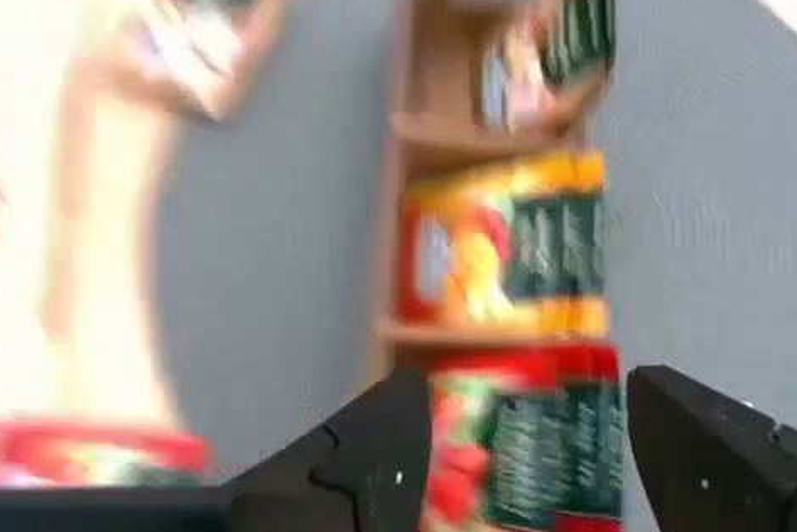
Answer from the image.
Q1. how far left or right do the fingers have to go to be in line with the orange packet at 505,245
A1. 0.001 m to the left

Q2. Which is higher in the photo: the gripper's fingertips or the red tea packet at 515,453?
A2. The gripper's fingertips

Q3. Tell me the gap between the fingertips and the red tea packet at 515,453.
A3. 0.071 m

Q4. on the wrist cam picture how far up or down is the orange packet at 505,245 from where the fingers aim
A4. 0.001 m up

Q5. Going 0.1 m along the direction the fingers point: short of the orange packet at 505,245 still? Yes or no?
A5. No

